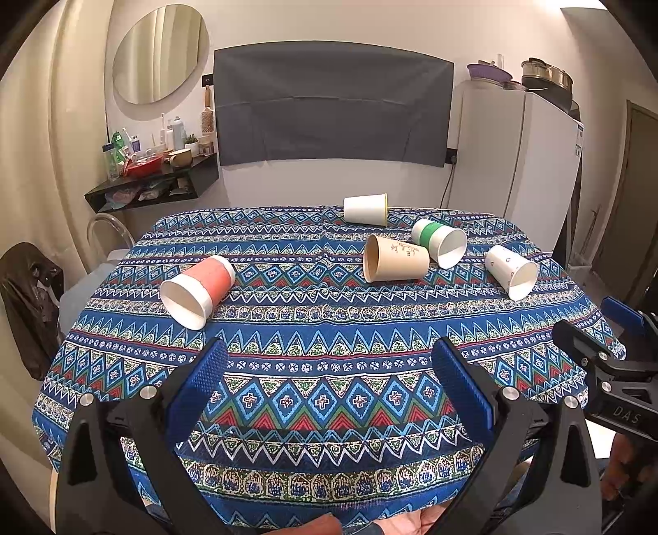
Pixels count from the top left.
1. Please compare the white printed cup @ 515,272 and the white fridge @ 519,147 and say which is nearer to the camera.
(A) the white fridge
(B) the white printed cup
(B) the white printed cup
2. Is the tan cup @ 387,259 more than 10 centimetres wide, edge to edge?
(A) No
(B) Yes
(A) No
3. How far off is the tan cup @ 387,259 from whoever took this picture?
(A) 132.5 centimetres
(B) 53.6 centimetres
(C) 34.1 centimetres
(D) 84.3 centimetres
(C) 34.1 centimetres
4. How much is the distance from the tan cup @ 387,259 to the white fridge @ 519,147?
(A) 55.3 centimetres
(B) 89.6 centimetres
(B) 89.6 centimetres
